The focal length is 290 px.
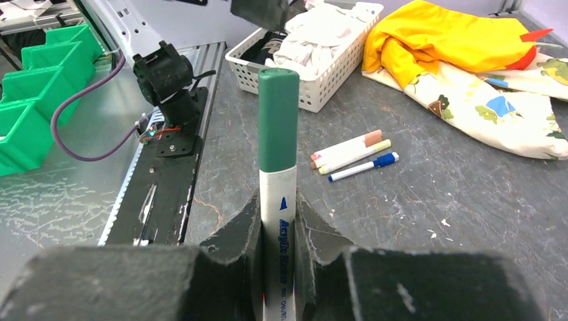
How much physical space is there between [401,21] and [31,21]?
1.291m

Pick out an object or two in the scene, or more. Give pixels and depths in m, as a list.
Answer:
- white pen [278,221]: 0.101 m
- dark green pen cap [278,120]: 0.084 m

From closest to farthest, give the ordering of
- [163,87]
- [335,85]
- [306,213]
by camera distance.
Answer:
[306,213] → [163,87] → [335,85]

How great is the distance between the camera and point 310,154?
18.61 inches

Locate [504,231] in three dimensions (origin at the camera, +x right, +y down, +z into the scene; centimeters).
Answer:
(26.8, 8.4, 34.7)

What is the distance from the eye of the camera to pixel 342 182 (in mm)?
429

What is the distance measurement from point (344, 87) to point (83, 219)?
513mm

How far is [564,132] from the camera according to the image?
42.6cm

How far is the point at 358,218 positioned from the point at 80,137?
576 mm

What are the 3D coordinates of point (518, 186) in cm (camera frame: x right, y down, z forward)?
(31.4, 3.3, 38.2)

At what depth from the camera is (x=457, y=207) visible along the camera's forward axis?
375mm

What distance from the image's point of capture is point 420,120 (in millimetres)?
485

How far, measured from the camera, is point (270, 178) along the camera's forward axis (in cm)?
9.3

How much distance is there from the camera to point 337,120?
0.514m

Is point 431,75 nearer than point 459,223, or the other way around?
point 459,223

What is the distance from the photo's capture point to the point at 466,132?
437 mm

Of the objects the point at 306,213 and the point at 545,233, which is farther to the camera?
the point at 545,233

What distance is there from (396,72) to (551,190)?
287 millimetres
